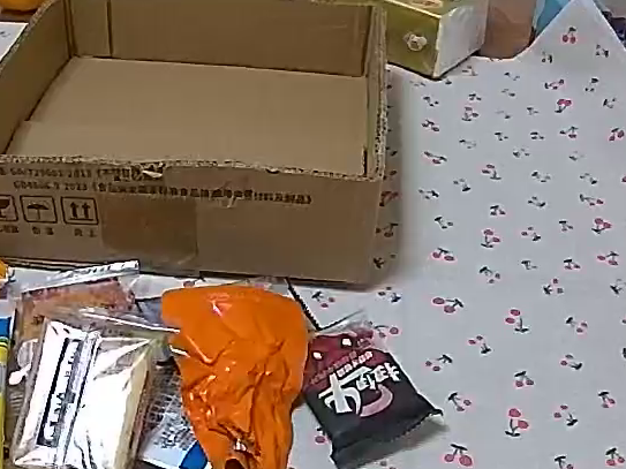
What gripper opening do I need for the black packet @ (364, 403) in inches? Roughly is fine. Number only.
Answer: 2
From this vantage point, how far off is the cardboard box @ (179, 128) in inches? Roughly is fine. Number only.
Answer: 23
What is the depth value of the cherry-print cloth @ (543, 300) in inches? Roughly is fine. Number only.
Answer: 20
